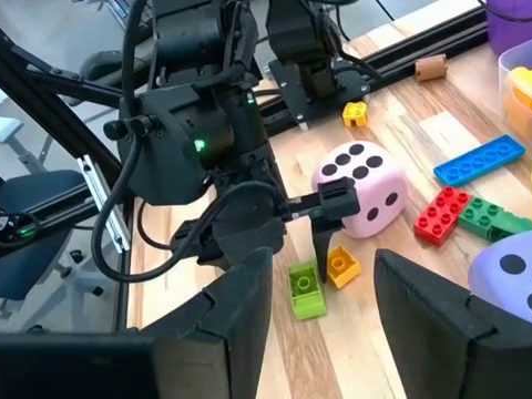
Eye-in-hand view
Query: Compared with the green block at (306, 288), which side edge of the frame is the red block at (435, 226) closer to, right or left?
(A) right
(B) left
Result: (A) right
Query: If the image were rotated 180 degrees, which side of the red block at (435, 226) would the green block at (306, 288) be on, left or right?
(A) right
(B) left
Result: (A) right
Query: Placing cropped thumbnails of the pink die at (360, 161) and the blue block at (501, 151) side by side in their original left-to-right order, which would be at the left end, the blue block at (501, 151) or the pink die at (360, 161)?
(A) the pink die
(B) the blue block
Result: (A) the pink die
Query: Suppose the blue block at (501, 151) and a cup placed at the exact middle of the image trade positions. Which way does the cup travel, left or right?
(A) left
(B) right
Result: (B) right
